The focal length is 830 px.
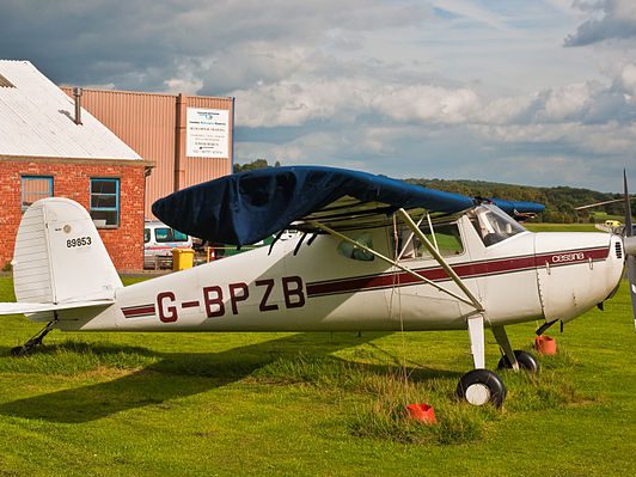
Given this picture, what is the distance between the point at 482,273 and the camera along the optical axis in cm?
985

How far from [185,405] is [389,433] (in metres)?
2.75

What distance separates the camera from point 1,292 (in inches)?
839

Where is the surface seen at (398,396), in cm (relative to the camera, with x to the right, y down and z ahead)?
(88, 172, 902)

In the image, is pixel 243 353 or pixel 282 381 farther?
pixel 243 353

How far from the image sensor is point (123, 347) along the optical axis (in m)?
13.1

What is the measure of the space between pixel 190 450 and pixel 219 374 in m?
3.86

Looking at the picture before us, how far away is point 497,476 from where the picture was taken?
7008 millimetres

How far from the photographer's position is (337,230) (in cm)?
1009

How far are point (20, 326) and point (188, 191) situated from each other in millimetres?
9885

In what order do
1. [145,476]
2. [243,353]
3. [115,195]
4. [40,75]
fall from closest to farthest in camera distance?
1. [145,476]
2. [243,353]
3. [115,195]
4. [40,75]

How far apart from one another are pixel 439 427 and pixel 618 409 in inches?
109

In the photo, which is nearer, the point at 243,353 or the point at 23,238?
the point at 23,238

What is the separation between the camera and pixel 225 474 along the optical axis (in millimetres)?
7084

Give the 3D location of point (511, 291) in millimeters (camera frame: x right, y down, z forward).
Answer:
(2292, 625, 9811)

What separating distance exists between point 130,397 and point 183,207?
3693 mm

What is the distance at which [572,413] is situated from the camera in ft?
30.7

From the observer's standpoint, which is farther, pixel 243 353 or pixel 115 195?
pixel 115 195

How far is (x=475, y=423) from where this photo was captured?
816cm

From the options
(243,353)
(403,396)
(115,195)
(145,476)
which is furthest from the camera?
(115,195)

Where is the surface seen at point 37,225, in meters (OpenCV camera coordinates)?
(-3.79, -0.18, 11.15)

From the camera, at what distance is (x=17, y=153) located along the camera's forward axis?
97.1 feet

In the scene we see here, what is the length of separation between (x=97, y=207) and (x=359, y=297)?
900 inches
